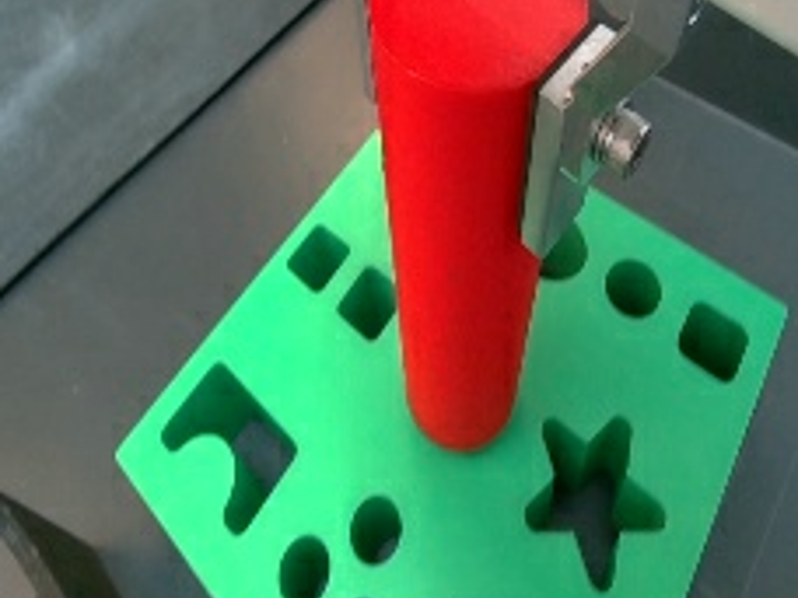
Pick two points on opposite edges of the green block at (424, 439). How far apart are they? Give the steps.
Actual span ≈ 24.1 cm
Endpoints: (195, 356), (705, 541)
Apparent span = √((705 − 195)² + (541 − 356)²) = 543 px
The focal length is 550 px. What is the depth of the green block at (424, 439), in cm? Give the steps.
Depth = focal length × actual span ÷ apparent span = 550 × 24.1 ÷ 543 = 24.4 cm
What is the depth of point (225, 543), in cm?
23.2
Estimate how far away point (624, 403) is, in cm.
24.2
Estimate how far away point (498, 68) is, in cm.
11.4
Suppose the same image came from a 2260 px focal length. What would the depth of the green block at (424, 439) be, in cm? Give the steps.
Depth = focal length × actual span ÷ apparent span = 2260 × 24.1 ÷ 543 = 100.3 cm
